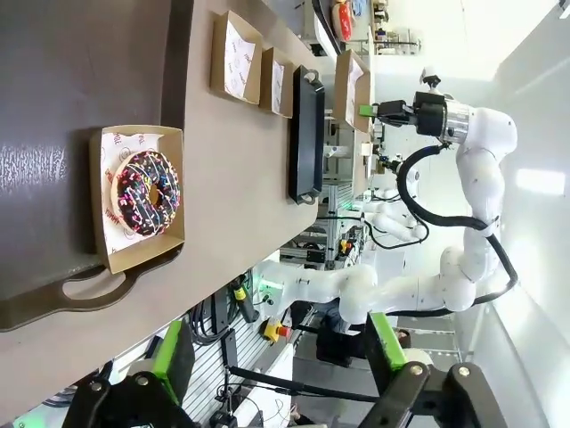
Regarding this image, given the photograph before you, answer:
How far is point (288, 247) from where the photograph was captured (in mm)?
2861

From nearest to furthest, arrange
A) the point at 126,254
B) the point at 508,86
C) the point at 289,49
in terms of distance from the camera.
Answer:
the point at 126,254 → the point at 289,49 → the point at 508,86

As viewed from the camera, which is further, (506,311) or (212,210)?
(506,311)

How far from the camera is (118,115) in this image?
0.31 meters

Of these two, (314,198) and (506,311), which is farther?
(506,311)

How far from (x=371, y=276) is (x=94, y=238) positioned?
90.8cm

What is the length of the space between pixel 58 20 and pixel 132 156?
0.17m

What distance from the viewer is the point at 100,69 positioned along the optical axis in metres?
0.27

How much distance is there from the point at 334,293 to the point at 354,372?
3212 millimetres

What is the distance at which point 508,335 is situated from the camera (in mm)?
2429

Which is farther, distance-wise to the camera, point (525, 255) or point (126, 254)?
point (525, 255)

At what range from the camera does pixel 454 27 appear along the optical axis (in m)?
3.65

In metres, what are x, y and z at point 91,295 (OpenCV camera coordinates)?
(-0.204, 0.082, 0.291)

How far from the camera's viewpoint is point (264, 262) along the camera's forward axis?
1.13 m

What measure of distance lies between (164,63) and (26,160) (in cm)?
22.3

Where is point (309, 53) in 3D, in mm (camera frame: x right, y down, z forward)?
(81, -534, 951)

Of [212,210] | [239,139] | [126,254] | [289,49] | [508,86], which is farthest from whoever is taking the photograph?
[508,86]

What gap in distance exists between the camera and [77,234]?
0.906ft

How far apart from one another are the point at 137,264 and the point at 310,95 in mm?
818

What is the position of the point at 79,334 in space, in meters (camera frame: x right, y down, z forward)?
(-0.218, 0.124, 0.279)

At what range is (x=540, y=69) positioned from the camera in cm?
213.9

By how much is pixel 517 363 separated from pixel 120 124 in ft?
10.32

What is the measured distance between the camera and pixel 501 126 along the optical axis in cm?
48.5
